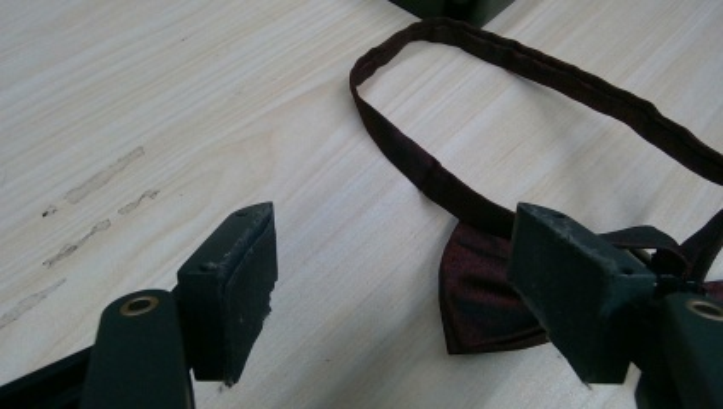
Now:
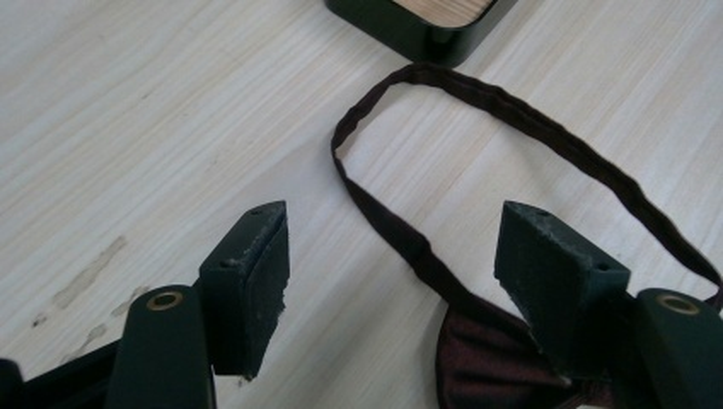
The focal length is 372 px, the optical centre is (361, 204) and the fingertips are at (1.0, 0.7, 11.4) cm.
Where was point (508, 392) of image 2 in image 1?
[513, 303]
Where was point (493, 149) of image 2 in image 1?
[508, 97]
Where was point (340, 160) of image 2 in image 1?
[360, 96]
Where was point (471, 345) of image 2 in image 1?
[478, 253]
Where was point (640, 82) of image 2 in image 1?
[656, 51]
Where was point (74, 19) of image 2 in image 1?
out of view
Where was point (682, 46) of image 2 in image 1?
[698, 26]
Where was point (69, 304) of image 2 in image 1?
[80, 199]
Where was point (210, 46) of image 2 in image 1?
[249, 5]
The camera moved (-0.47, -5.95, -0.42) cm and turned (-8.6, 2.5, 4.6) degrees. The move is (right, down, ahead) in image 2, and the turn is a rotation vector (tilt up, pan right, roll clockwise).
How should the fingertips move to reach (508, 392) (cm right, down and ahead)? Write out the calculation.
Match in image 1: (513, 303)
Lens distortion: small
Corrected for the turn = (513, 303) rotated by (8.6, -2.5, -4.6) degrees = (496, 233)
Disparity in y = 233 - 392 = -159 px
Pixels from centre = 233 - 204 = 29 px
Depth = (focal length × move down - pixels from centre × move ahead) / disparity = (372 × (-5.95) - 29 × (-0.42)) / (-159) = (-2213.4 - (-12.18)) / (-159) = -2201.22 / (-159) = 13.8 cm
Right of the camera = (x - centre x) × depth / focal length = (508 - 361) × 13.8 / 372 = 5.5 cm
Down from the camera = (y - centre y) × depth / focal length = (392 - 204) × 13.8 / 372 = 7.0 cm
From the fingertips = (right, down, depth) - fingertips = (5.5, 7.0, 13.8) - (1.0, 0.7, 11.4) = (4.5, 6.3, 2.4) cm
Is that point where the fingertips would close? no
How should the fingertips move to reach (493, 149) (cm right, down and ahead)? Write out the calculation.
Match in image 1: (508, 97)
Lens distortion: small
Corrected for the turn = (508, 97) rotated by (8.6, -2.5, -4.6) degrees = (486, 24)
Disparity in y = 24 - 149 = -125 px
Pixels from centre = 24 - 204 = -180 px
Depth = (focal length × move down - pixels from centre × move ahead) / disparity = (372 × (-5.95) - (-180) × (-0.42)) / (-125) = (-2213.4 - 75.6) / (-125) = -2289 / (-125) = 18.3 cm
Right of the camera = (x - centre x) × depth / focal length = (493 - 361) × 18.3 / 372 = 6.5 cm
Down from the camera = (y - centre y) × depth / focal length = (149 - 204) × 18.3 / 372 = -2.7 cm
From the fingertips = (right, down, depth) - fingertips = (6.5, -2.7, 18.3) - (1.0, 0.7, 11.4) = (5.5, -3.4, 6.9) cm
Is that point where the fingertips would close? no
